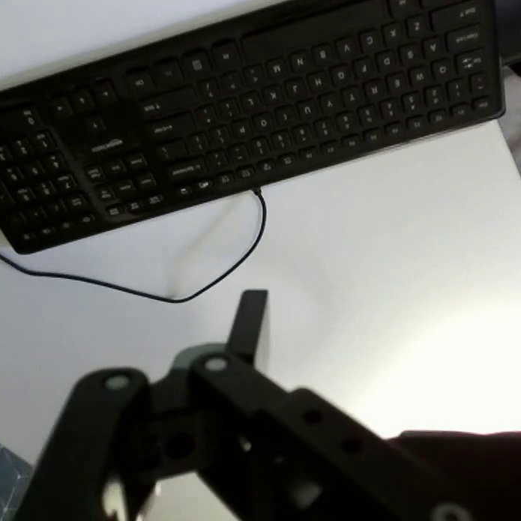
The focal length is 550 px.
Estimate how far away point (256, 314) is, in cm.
14.0
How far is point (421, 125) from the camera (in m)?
0.46
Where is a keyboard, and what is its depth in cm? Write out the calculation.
Pixel: (347, 72)
Opposite edges: (205, 27), (252, 188)
Span in pixels = sqrt((252 - 205)**2 + (188 - 27)**2) = 168 px
Real span ~ 13.5 cm
Depth = focal length * real span / span in pixels = 550 * 13.5 / 168 = 44.2 cm
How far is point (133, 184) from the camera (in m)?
0.47
